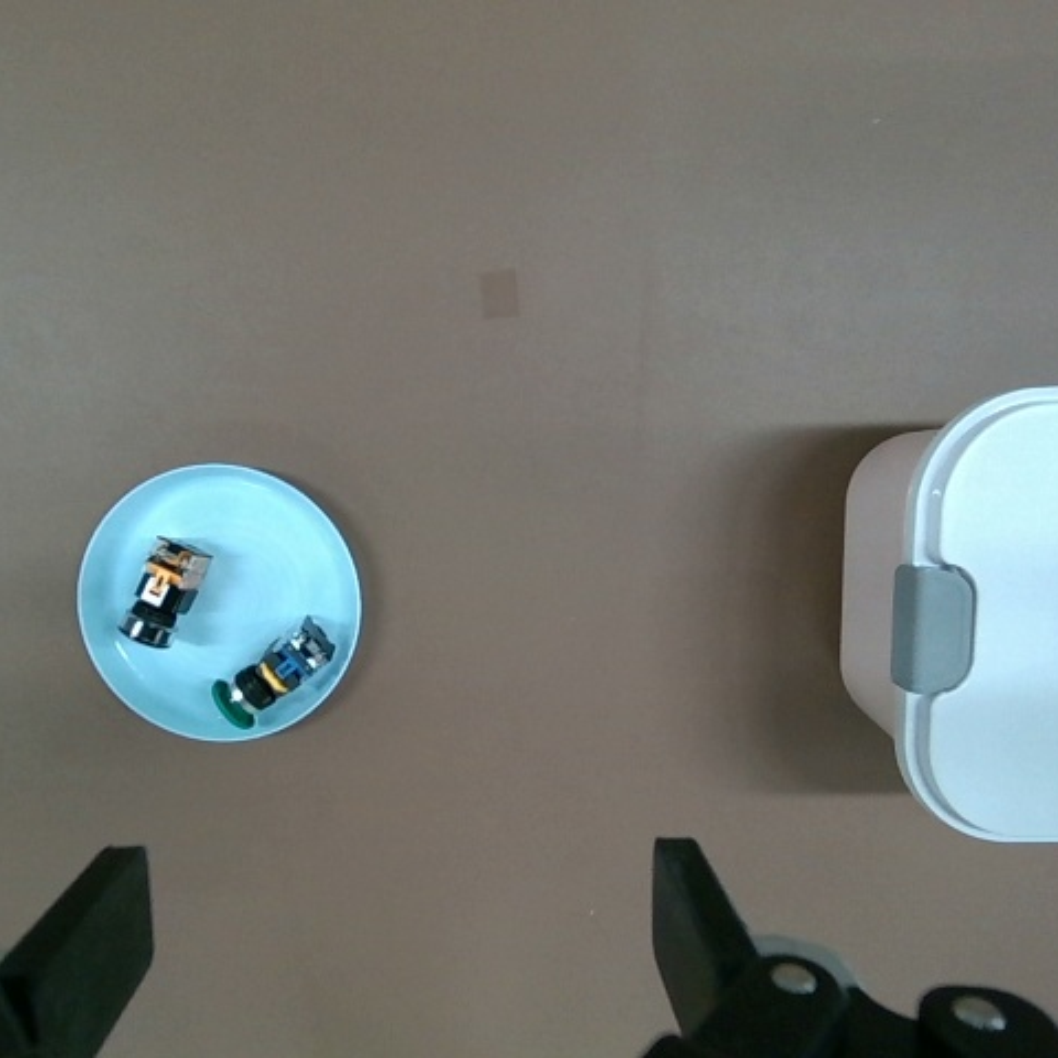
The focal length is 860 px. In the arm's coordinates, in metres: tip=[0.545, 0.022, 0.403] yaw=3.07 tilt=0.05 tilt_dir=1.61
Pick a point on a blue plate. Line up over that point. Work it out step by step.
Blue plate: pixel (281, 567)
Spot straight below the gripper: (442, 549)
Error right in the picture ~ -0.109 m
Error up in the picture ~ -0.011 m
Picture right, in the arm's axes = (cos(yaw), sin(yaw)) = (cos(3.07), sin(3.07)) = (-0.997, 0.072)
Picture up, in the arm's axes = (-sin(yaw), cos(yaw)) = (-0.072, -0.997)
Move = error right * picture right + error up * picture up = -0.109 * (-0.997, 0.072) + (-0.011) * (-0.072, -0.997) = (0.109, 0.003) m
Goal = tip + move = (0.545, 0.022) + (0.109, 0.003) = (0.654, 0.025) m
Distance to move = sqrt(0.109**2 + 0.003**2) = 0.109 m
Lined up before the move (within 0.02 m)? 0.109 >= 0.02, so no
